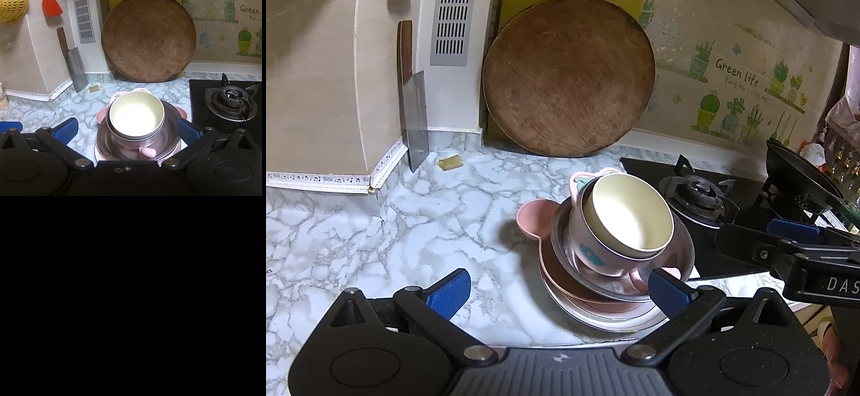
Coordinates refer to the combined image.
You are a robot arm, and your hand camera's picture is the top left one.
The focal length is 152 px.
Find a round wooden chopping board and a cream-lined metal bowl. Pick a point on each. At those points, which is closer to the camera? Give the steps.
Round wooden chopping board: pixel (148, 38), depth ≈ 55.3 cm
Cream-lined metal bowl: pixel (137, 113), depth ≈ 32.2 cm
Depths: 32.2 < 55.3
Closer to the camera: cream-lined metal bowl
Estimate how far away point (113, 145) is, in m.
0.312
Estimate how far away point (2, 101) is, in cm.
58.6
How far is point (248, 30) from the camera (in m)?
0.511
